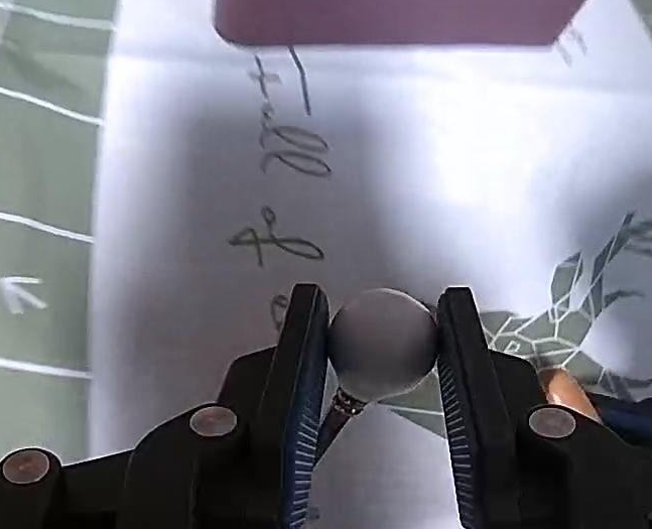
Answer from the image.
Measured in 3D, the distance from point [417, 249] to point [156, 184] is 10 centimeters.
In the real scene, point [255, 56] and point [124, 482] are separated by 21 centimeters, point to point.
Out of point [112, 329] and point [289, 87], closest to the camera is point [112, 329].
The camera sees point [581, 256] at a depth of 25 centimeters.
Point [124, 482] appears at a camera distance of 8 centimeters.
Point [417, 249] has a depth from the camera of 23 centimeters.
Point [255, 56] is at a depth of 25 centimeters.
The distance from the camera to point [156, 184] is 22 centimeters.
